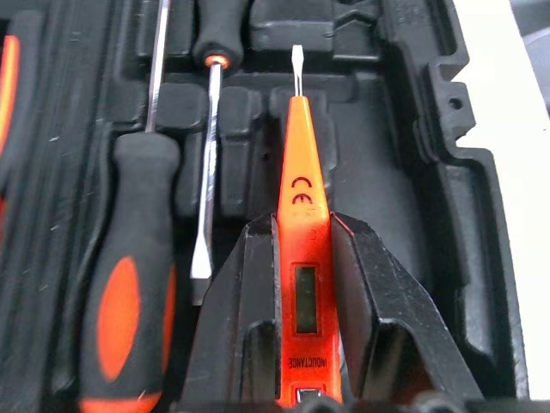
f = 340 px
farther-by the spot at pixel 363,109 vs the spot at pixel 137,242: 0.040m
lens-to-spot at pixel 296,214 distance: 0.090m
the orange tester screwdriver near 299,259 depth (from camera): 0.087m
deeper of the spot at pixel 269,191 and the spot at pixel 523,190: The spot at pixel 523,190
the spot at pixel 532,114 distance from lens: 0.155m
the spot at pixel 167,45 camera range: 0.137m
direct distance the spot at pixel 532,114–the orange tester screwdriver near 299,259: 0.143m
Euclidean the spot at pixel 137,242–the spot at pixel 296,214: 0.049m
